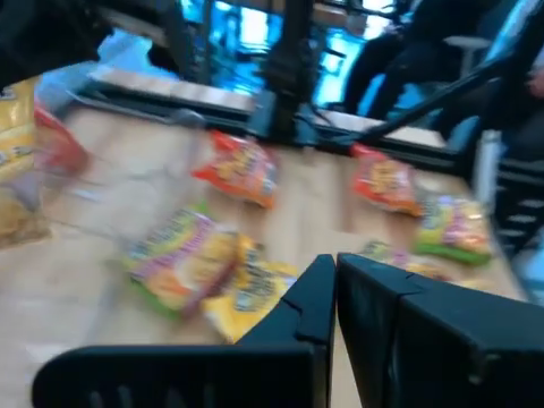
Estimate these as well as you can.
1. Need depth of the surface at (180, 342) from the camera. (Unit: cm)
Roughly 36.8 cm.
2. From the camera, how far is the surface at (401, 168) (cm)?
62.6 cm or so.
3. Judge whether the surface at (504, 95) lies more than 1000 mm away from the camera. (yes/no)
No.
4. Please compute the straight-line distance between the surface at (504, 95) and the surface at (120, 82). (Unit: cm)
approx 74.1 cm
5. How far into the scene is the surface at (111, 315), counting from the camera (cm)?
Looks like 37.9 cm.
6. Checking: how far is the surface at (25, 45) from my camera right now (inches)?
It's 8.9 in away.
